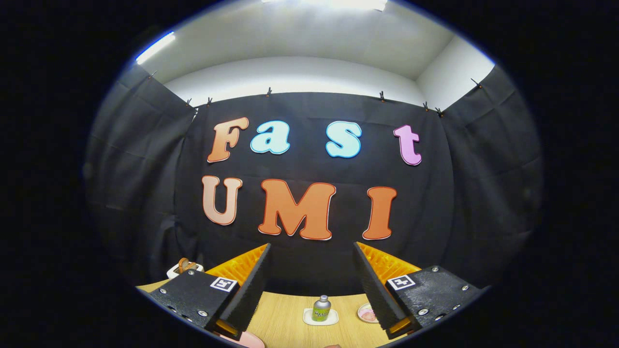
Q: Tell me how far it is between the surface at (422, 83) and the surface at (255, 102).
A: 1.822 m
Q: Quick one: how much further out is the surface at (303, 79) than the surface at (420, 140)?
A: 0.414 m
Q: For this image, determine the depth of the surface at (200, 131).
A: 0.810 m
